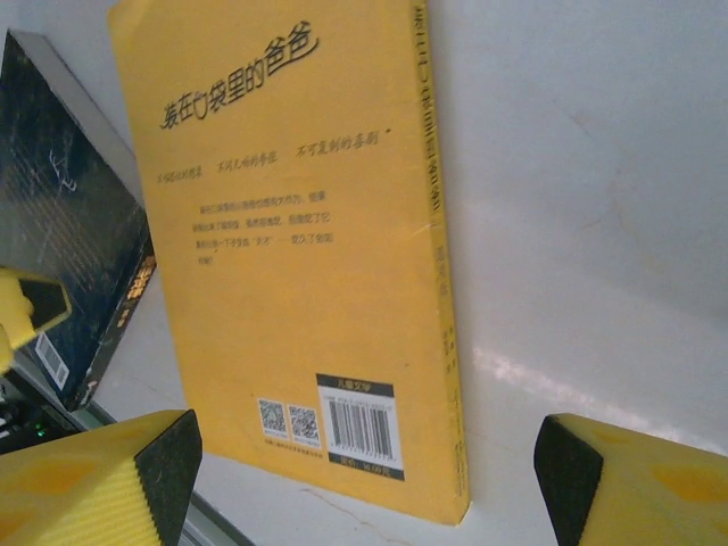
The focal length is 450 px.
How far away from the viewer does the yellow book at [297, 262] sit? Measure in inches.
About 6.4 inches.
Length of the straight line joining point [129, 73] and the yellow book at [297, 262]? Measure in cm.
About 11.4 centimetres.
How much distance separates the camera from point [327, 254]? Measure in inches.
About 6.1 inches.
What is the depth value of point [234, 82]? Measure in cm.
About 15.7 centimetres.
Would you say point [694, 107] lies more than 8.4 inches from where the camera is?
No.
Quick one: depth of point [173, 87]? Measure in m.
About 0.174 metres.
